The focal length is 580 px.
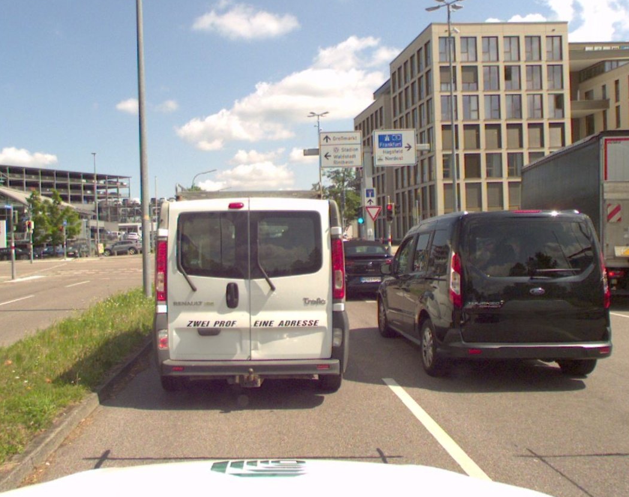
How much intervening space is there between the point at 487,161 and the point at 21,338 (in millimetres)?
70676

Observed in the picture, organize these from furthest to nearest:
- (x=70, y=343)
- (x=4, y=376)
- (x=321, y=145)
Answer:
(x=321, y=145)
(x=70, y=343)
(x=4, y=376)

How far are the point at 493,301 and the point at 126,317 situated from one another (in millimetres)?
6831

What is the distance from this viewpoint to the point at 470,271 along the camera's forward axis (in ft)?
20.0

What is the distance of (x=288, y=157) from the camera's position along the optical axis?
28.7 m

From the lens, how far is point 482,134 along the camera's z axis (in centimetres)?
7288

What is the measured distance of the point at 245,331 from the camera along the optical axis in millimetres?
5284

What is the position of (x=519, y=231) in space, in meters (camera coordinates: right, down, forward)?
(2.53, -0.22, 7.74)

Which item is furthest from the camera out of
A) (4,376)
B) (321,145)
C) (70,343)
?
(321,145)

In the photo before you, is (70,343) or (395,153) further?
(395,153)

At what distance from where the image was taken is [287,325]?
533 centimetres

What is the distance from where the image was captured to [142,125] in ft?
41.8

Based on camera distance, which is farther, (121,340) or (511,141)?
(511,141)

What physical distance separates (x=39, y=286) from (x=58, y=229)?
114 feet

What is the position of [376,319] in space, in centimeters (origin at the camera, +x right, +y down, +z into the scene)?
(110, 134, 1140)

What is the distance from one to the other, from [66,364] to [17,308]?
29.0 ft

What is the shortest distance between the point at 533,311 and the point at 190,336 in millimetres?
3414

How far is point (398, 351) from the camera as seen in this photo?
814 cm

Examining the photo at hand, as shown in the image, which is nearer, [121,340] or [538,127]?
[121,340]

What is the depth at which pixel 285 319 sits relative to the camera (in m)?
5.37

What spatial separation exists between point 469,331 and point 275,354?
6.66 feet

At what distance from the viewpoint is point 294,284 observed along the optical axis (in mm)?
5383

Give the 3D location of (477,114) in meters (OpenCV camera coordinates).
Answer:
(19.20, -16.05, 73.28)
